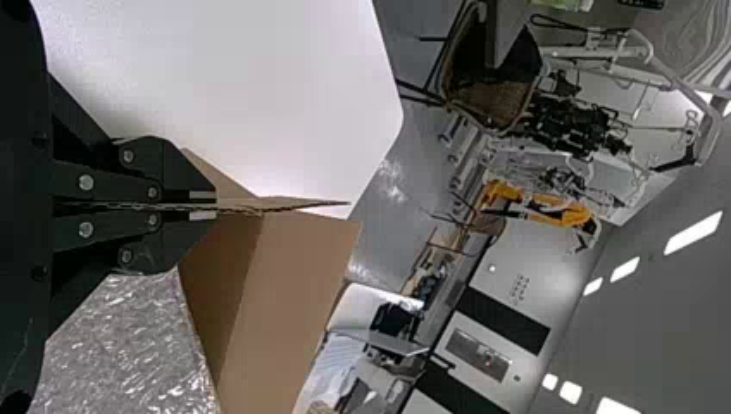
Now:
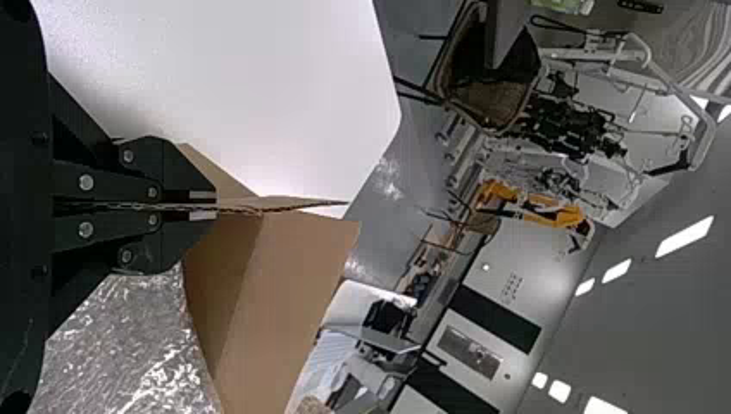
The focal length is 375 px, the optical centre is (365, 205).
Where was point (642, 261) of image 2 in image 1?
[650, 259]
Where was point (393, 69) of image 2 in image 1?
[394, 70]
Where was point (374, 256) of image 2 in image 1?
[380, 259]
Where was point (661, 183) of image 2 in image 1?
[667, 179]
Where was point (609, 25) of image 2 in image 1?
[610, 21]
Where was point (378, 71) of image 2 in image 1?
[378, 71]
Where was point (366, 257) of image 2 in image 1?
[373, 261]
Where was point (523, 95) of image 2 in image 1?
[525, 95]
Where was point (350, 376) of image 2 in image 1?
[359, 380]
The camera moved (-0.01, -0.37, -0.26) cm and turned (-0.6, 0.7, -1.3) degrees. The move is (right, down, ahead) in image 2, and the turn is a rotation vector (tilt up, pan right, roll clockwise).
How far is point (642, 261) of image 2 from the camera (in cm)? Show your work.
In image 1: (650, 259)
Lens distortion: small
Without the rotation = (650, 259) rotated by (0.6, -0.7, 1.3) degrees = (641, 261)
Disparity in x = 641 − 642 = -1 px, too small to triangulate
Estimated depth ≈ 544.2 cm
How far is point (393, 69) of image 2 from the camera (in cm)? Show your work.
In image 1: (394, 70)
Lens distortion: small
Without the rotation = (394, 70) rotated by (0.6, -0.7, 1.3) degrees = (393, 66)
Disparity in y = 66 − 69 = -3 px, too small to triangulate
Estimated depth ≈ 220.9 cm
